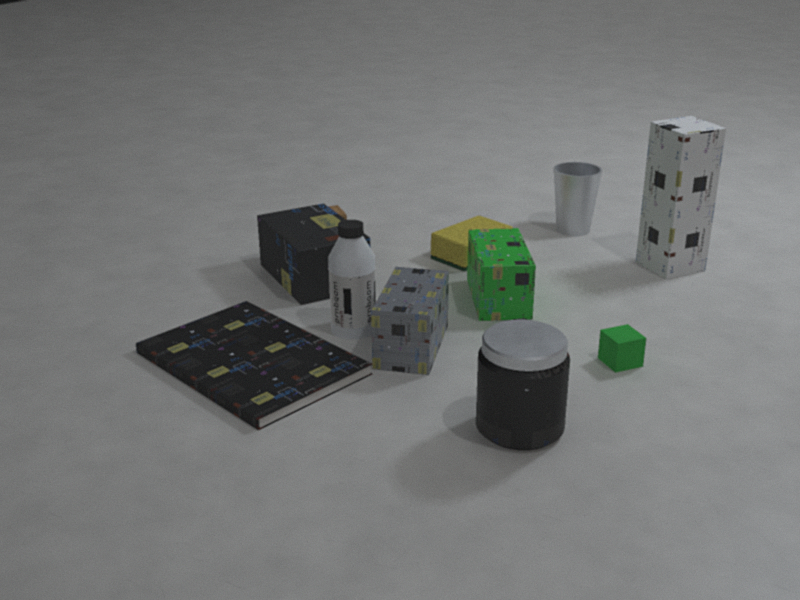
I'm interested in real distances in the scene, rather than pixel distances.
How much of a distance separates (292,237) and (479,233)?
0.243m

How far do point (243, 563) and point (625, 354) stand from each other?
49.3 centimetres

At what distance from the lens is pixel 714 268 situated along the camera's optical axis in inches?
52.08

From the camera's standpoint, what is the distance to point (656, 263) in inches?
51.23

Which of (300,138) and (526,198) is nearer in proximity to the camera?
(526,198)

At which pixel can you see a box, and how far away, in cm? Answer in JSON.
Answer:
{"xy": [500, 274], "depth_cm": 115.5}

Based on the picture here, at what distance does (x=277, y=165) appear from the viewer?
1.760 meters

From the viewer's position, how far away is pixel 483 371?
914 millimetres

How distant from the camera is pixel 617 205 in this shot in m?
1.555

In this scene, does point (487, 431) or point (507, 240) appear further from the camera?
point (507, 240)

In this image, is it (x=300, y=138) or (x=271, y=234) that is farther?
(x=300, y=138)

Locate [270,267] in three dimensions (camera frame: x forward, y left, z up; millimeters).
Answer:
(1304, 177, 44)

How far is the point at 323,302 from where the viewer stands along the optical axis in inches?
48.51

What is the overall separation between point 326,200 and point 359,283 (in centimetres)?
50.4

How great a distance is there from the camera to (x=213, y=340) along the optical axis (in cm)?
111.1

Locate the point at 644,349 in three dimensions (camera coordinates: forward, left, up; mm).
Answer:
(1066, -273, -55)

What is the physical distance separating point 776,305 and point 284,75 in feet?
5.143

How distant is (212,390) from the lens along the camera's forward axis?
39.73 inches
